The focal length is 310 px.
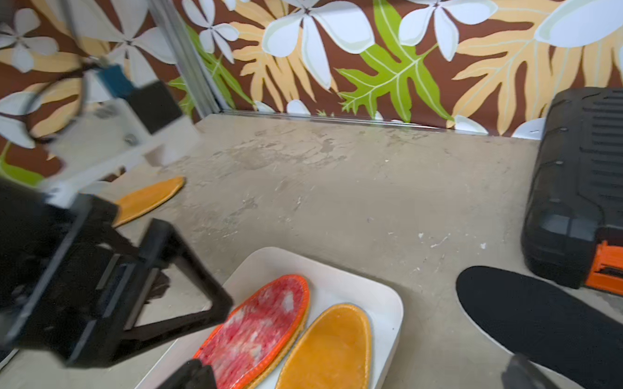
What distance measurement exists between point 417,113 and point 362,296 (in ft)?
1.251

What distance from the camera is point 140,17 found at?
0.739 m

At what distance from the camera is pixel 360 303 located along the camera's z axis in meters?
0.320

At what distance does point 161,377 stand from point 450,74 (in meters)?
0.522

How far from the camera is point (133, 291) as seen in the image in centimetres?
16.0

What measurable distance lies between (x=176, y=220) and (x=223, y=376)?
11.58 inches

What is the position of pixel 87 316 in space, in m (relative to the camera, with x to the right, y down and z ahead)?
(-0.101, 0.052, 0.158)

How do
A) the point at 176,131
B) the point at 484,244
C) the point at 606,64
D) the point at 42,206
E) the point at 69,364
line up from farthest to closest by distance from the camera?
1. the point at 606,64
2. the point at 484,244
3. the point at 176,131
4. the point at 42,206
5. the point at 69,364

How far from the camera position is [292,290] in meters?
0.332

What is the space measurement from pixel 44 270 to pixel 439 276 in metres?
0.310

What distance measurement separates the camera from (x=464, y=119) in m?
0.521

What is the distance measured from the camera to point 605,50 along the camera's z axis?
359mm

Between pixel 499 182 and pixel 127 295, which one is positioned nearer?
pixel 127 295

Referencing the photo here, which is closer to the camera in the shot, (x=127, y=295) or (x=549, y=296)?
(x=127, y=295)

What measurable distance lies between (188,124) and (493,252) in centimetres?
31.8

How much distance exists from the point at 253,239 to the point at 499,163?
0.367 m

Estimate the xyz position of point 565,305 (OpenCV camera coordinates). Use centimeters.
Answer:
(23.1, 9.5, 25.6)

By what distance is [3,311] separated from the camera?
6.32 inches

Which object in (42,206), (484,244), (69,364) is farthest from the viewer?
(484,244)

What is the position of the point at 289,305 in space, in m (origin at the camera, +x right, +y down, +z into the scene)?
(-0.020, 0.104, 0.319)

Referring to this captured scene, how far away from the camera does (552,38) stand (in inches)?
15.08

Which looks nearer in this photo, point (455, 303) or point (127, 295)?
point (127, 295)

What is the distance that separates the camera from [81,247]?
15.8 centimetres
